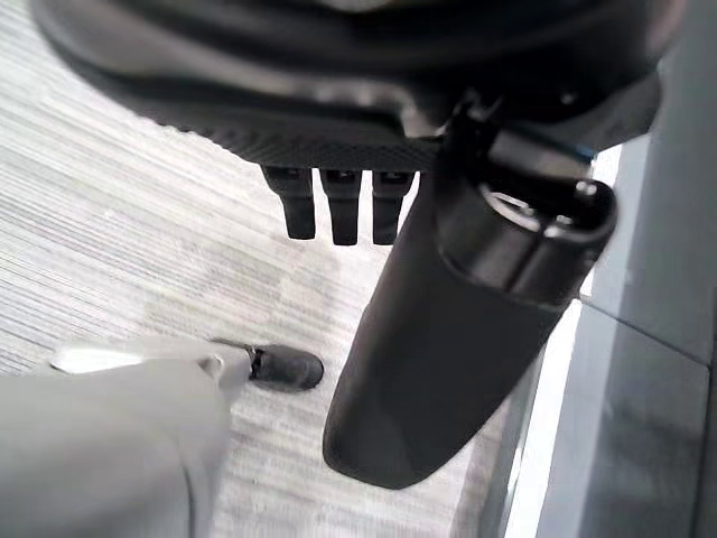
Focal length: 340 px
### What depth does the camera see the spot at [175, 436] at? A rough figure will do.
Approx. 0.12 m.

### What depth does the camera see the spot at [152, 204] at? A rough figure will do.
Approx. 0.50 m.

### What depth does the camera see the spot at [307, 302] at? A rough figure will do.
Approx. 0.54 m.

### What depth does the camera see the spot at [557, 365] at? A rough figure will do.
Approx. 0.50 m.

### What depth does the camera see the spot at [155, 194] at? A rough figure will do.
Approx. 0.51 m.

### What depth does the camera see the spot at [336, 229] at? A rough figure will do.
Approx. 0.15 m.

